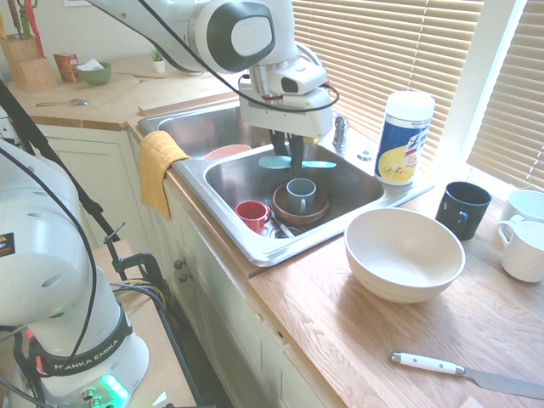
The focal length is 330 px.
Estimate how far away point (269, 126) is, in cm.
62.8
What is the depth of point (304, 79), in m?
0.527
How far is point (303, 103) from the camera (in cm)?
52.9
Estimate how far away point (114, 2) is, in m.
0.414
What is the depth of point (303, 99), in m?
0.518
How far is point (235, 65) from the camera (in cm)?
45.2
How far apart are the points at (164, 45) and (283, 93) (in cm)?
19.2
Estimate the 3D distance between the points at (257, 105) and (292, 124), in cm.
8.8
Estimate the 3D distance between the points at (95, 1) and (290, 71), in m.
0.277
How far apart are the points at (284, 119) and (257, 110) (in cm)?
6.8
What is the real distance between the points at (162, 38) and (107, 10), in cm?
8.2
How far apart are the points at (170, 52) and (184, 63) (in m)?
0.028
